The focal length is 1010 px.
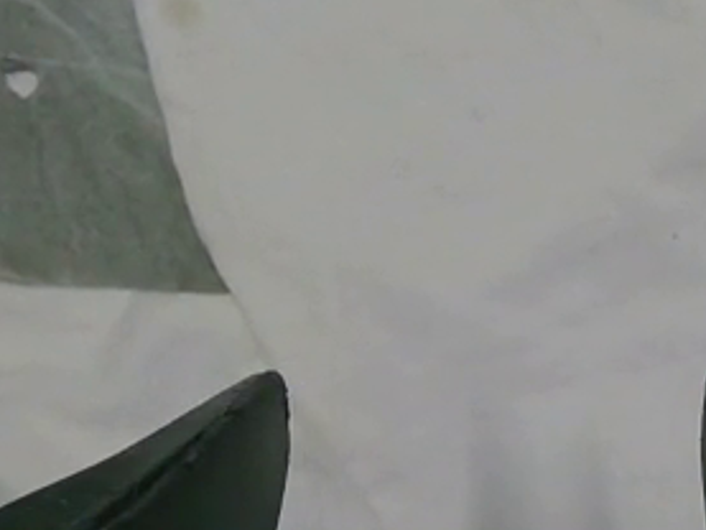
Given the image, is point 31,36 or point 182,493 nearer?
point 182,493

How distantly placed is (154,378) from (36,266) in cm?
3.8

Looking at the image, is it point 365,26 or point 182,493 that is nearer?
point 182,493

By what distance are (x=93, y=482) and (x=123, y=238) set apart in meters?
0.149

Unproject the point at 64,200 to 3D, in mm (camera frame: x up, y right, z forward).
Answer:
(15, -67, 252)

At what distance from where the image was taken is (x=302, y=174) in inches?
9.50

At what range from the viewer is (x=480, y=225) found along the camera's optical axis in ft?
0.773

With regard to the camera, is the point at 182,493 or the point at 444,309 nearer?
the point at 182,493

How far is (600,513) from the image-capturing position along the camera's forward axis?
0.237 m

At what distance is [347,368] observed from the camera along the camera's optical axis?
0.244 metres

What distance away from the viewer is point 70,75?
0.820ft

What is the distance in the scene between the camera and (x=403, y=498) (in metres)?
0.244

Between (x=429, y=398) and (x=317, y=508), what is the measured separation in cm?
3.8

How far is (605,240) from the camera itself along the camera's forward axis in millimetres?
232

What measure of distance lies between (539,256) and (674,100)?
0.158 feet

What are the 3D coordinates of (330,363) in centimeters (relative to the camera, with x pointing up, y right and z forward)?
(-2.3, -0.5, 24.4)

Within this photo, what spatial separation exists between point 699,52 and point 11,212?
0.547ft

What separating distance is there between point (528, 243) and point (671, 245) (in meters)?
0.034

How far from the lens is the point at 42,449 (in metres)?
0.257

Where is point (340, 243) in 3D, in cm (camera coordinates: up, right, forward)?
(0.5, -0.2, 24.2)

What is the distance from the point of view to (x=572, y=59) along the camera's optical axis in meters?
0.229
